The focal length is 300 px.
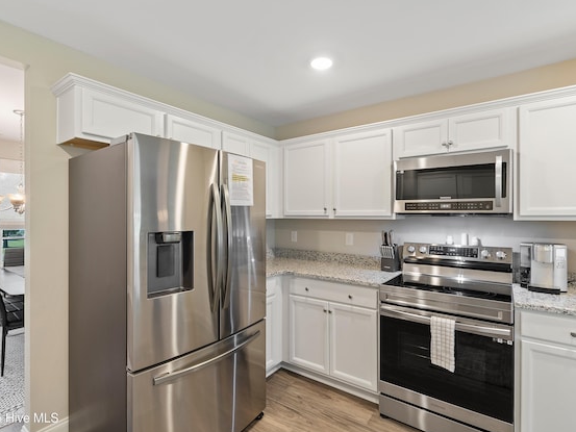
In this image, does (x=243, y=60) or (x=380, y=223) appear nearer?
(x=243, y=60)

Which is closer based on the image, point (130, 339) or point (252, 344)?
point (130, 339)

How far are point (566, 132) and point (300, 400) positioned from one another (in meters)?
2.66

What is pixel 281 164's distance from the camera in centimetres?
328

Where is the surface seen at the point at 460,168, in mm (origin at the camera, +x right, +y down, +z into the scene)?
(1281, -354, 2216)

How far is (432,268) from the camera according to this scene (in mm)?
2388

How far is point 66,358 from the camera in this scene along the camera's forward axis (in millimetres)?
2004

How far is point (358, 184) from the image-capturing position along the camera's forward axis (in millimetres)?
2745

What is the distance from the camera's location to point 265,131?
143 inches

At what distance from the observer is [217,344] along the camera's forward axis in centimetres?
186

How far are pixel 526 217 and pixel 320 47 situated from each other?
1.80 metres

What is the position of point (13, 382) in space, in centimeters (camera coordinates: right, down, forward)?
(-235, 143, 269)

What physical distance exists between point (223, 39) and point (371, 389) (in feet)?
8.78

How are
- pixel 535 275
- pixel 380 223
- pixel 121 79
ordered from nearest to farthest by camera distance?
pixel 535 275
pixel 121 79
pixel 380 223

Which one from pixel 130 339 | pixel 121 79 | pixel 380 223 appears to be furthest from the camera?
pixel 380 223

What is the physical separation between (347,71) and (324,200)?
116 cm

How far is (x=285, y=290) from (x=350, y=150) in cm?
142

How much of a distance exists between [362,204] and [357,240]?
50 centimetres

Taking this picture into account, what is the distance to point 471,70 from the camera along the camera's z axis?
2267 millimetres

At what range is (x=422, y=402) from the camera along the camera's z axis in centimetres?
203

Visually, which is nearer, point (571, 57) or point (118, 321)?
point (118, 321)

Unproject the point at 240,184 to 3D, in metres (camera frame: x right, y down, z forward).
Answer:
(-0.31, -0.21, 2.02)

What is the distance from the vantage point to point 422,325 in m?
2.02
